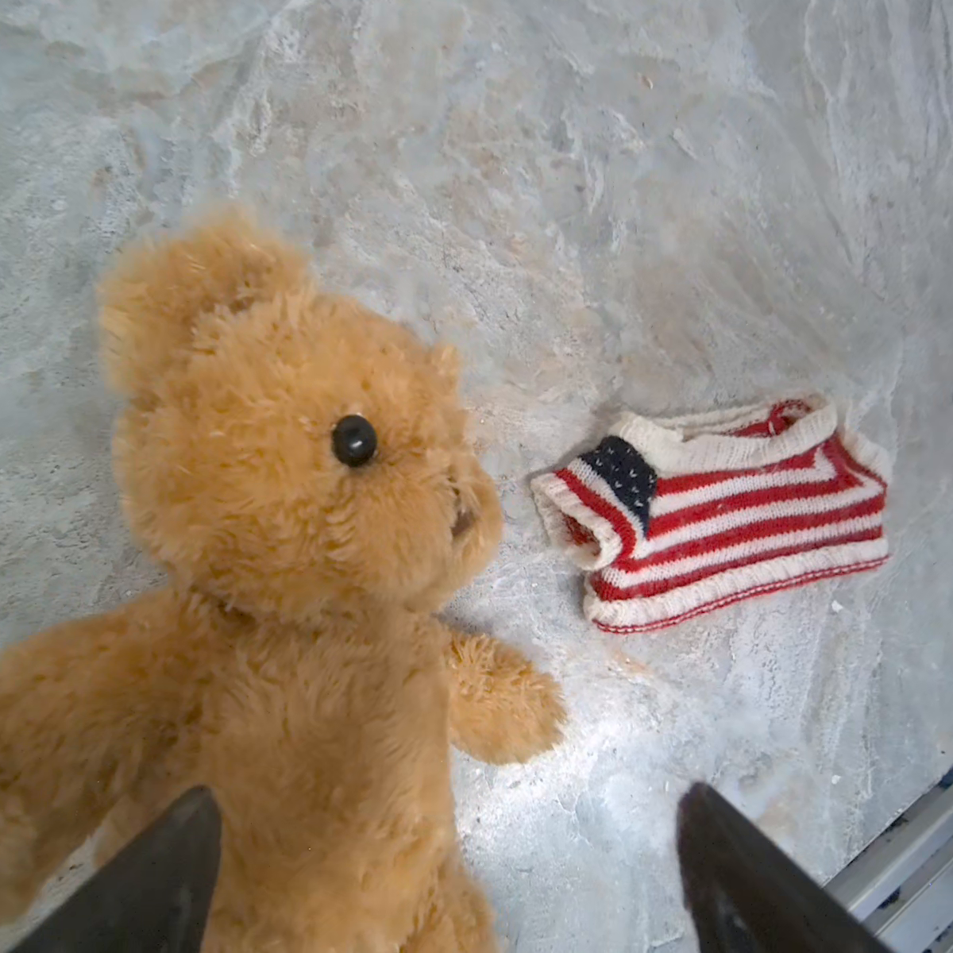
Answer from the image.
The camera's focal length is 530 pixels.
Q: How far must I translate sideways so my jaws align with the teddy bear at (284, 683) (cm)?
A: 4.3 cm left to line up with the teddy bear at (284, 683).
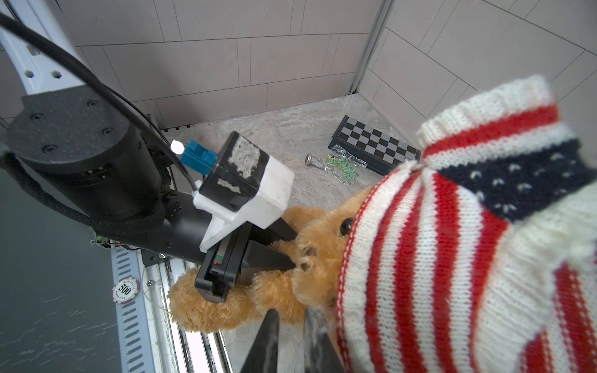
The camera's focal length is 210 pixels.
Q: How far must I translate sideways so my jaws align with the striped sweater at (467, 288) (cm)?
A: 6.8 cm right to line up with the striped sweater at (467, 288).
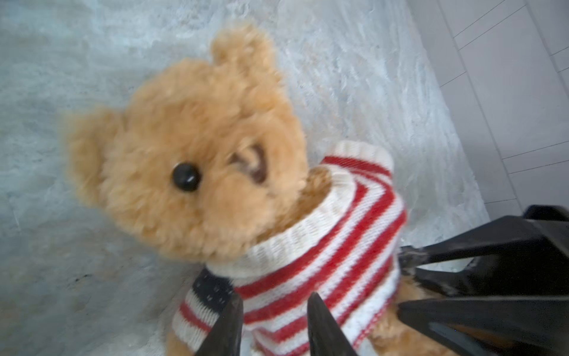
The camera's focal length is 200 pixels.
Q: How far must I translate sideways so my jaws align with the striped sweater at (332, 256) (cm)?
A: 3.5 cm right to line up with the striped sweater at (332, 256).
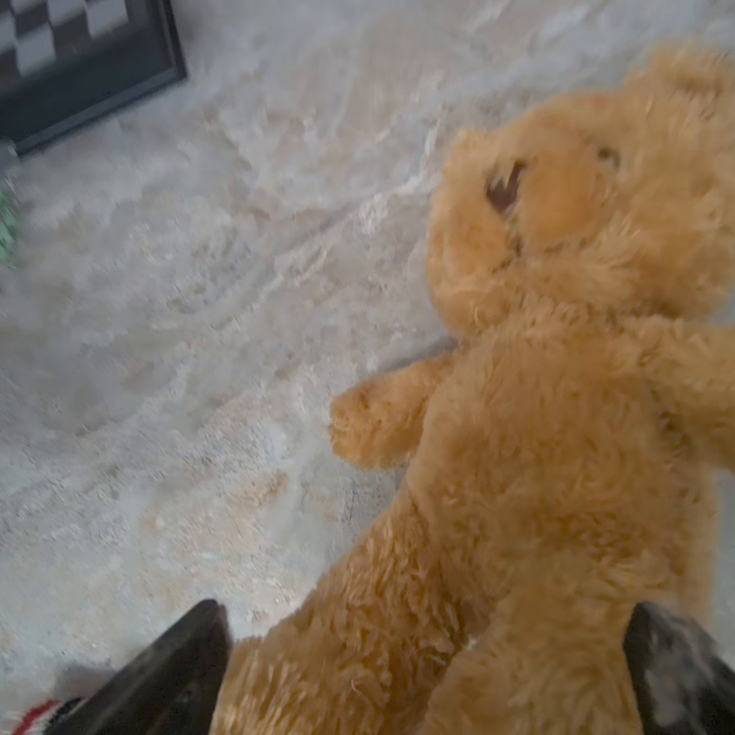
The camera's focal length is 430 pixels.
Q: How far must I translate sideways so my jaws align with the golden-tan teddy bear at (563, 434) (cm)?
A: 4.4 cm right to line up with the golden-tan teddy bear at (563, 434).
